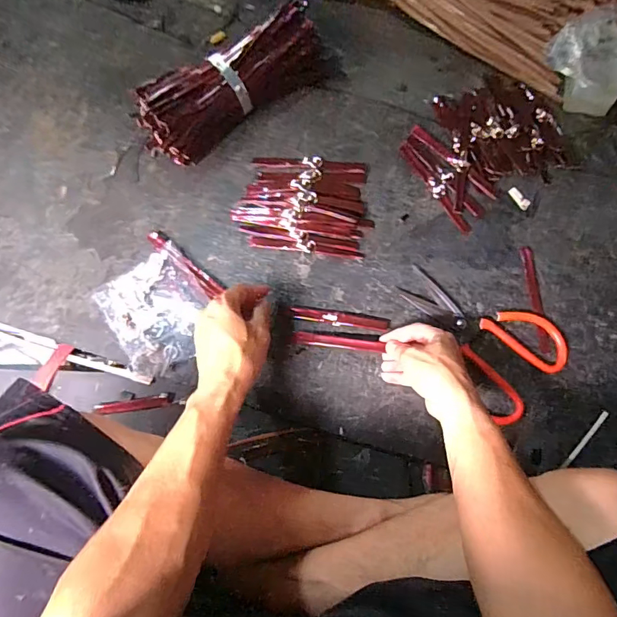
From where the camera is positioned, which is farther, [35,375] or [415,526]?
[35,375]

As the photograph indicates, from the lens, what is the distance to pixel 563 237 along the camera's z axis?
56.0cm

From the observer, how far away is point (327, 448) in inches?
20.91

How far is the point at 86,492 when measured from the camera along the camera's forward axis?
0.356 meters

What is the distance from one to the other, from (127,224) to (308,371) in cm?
29.2

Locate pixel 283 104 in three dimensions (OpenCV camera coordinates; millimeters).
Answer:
(-27, -253, 619)

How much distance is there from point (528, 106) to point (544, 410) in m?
0.402

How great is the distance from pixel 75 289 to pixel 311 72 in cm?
40.0

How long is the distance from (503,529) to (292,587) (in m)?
0.222

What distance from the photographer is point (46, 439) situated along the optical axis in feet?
1.207

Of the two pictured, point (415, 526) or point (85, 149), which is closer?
point (415, 526)

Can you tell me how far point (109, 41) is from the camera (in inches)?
26.24

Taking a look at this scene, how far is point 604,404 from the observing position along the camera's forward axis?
1.680 ft

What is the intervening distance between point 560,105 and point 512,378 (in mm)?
381

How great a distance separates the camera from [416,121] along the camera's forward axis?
2.011 ft

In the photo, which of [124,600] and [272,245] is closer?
[124,600]

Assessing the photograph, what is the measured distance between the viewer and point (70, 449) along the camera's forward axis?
36.8 cm

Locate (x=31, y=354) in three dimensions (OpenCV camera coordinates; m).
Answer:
(-0.342, 0.063, 0.601)

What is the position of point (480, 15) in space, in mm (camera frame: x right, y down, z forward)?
(243, -400, 665)

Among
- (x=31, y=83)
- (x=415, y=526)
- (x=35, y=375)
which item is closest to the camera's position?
(x=415, y=526)

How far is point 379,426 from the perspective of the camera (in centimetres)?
52.7

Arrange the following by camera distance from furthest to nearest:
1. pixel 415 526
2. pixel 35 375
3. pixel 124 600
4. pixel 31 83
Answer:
pixel 31 83 → pixel 35 375 → pixel 415 526 → pixel 124 600

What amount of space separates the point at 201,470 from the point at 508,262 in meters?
0.439
